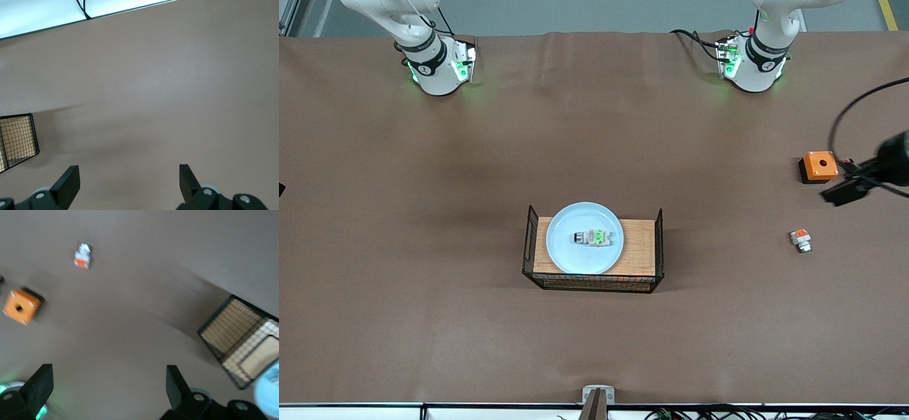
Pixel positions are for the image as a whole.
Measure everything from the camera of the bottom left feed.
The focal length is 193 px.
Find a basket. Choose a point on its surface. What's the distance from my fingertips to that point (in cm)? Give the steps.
Where the fingertips would meet: at (109, 375), depth ≈ 16.4 cm
Basket: at (242, 340), depth ≈ 45.3 cm
Forward = object depth − fingertip depth = 45.3 − 16.4 = 28.9 cm
Right of the fingertips ≈ 29.6 cm
Down from the fingertips ≈ 2.8 cm
Total distance = √(forward² + right² + down²) = √(28.9² + 29.6² + 2.8²) = 41.5 cm
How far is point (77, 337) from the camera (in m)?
0.64
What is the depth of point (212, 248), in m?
0.53
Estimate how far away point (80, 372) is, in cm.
68.3
